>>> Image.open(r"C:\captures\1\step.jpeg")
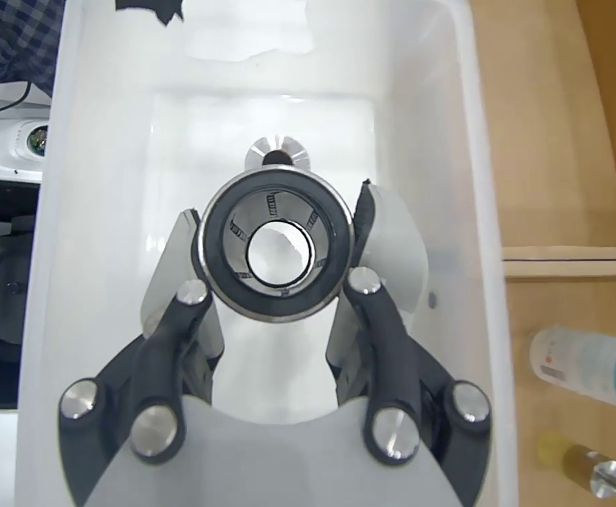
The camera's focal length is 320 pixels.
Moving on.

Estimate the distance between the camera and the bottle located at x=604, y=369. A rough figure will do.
It's 186mm away.
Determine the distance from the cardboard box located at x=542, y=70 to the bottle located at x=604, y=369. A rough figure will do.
242mm
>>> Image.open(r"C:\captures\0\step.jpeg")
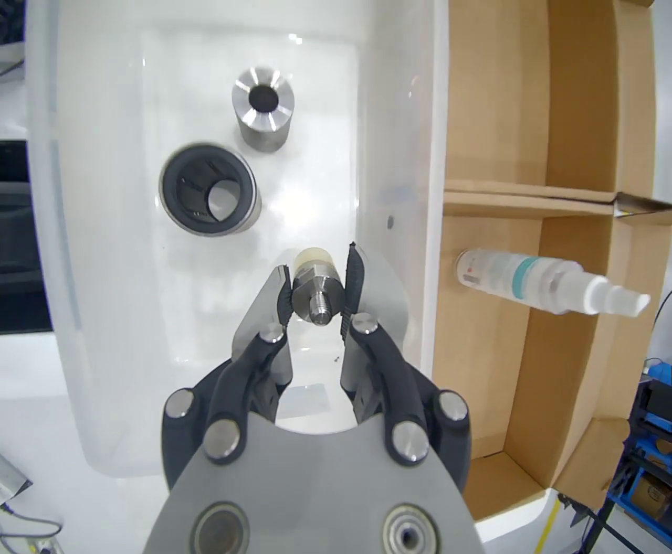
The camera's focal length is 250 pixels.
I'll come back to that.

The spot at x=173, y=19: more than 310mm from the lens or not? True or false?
false
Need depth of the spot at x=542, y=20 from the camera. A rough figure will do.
Close to 231mm.
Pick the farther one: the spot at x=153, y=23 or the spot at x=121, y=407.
It's the spot at x=121, y=407.
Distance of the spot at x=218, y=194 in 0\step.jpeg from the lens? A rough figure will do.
Roughly 198mm.
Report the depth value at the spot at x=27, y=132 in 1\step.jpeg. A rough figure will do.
400mm.
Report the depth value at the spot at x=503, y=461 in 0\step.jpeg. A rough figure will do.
304mm.
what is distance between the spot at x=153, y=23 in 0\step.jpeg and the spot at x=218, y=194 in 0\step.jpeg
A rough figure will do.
The distance is about 131mm.
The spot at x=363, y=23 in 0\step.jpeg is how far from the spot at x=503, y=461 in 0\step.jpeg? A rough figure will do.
I'd say 501mm.
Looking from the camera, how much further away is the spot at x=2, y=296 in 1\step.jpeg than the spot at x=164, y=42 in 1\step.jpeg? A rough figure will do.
Roughly 303mm farther from the camera.
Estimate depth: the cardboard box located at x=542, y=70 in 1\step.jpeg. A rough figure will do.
Somewhere near 262mm.
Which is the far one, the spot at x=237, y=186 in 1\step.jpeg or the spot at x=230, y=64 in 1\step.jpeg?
Probably the spot at x=230, y=64 in 1\step.jpeg.
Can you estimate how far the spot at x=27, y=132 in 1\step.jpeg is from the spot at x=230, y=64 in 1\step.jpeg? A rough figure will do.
Straight line: 402mm.
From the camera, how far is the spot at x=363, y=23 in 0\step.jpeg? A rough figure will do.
Around 183mm.
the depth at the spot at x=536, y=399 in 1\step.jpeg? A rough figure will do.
Approximately 245mm.
